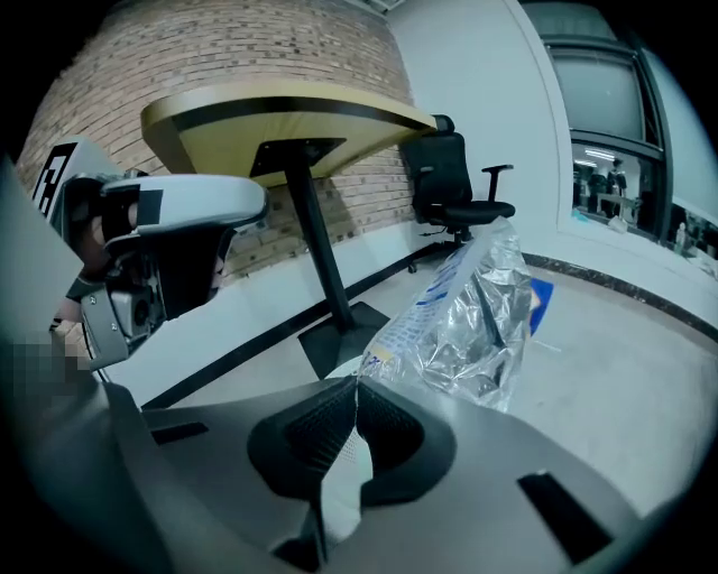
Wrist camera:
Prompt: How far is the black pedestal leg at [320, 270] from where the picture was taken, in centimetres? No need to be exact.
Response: 58 cm.

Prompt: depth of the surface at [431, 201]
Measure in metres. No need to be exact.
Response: 1.04 m.

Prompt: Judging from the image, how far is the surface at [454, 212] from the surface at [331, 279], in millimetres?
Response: 680 mm.

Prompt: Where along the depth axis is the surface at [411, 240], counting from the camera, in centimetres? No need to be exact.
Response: 128 cm.

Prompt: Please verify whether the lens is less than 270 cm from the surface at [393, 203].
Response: Yes.

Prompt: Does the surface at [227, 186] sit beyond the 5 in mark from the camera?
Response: No.

